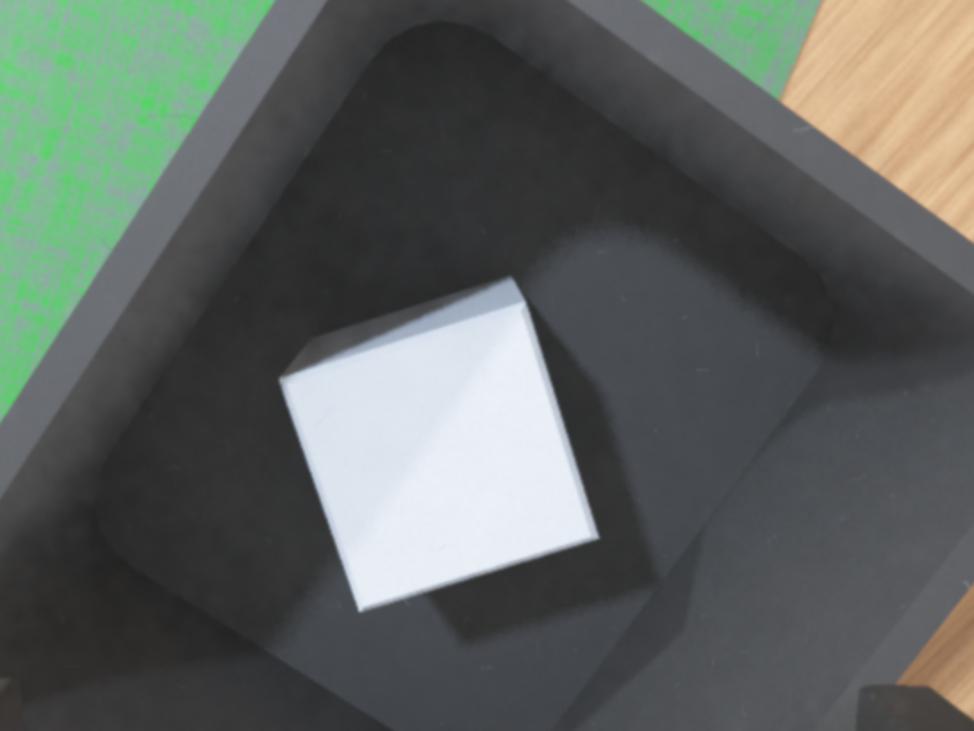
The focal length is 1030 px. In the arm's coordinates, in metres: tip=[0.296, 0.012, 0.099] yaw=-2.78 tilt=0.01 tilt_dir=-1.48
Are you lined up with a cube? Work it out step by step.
Cube: pixel (437, 444)
Where the gripper would land: (445, 481)
Offset right in the picture ≈ -0.002 m
Offset up in the picture ≈ 0.007 m
Picture right, in the arm's axes = (cos(yaw), sin(yaw)) = (cos(-2.78), sin(-2.78)) = (-0.935, -0.354)
Picture up, in the arm's axes = (-sin(yaw), cos(yaw)) = (0.354, -0.935)
Move = offset right × picture right + offset up × picture up = -0.002 × (-0.935, -0.354) + 0.007 × (0.354, -0.935) = (0.004, -0.006) m
Target = tip + move = (0.296, 0.012) + (0.004, -0.006) = (0.300, 0.006) m
Distance to move = √(0.004² + (-0.006)²) = 0.007 m
Lined up (within 0.02 m)? 0.007 < 0.02, so yes
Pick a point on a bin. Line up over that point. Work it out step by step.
Bin: pixel (680, 327)
Where the gripper would land: (445, 481)
Offset right in the picture ≈ 0.050 m
Offset up in the picture ≈ 0.021 m
Picture right, in the arm's axes = (cos(yaw), sin(yaw)) = (cos(-2.78), sin(-2.78)) = (-0.935, -0.354)
Picture up, in the arm's axes = (-sin(yaw), cos(yaw)) = (0.354, -0.935)
Move = offset right × picture right + offset up × picture up = 0.050 × (-0.935, -0.354) + 0.021 × (0.354, -0.935) = (-0.039, -0.037) m
Target = tip + move = (0.296, 0.012) + (-0.039, -0.037) = (0.257, -0.025) m
Distance to move = √((-0.039)² + (-0.037)²) = 0.054 m
Lined up before moving (within 0.02 m)? 0.054 ≥ 0.02, so no
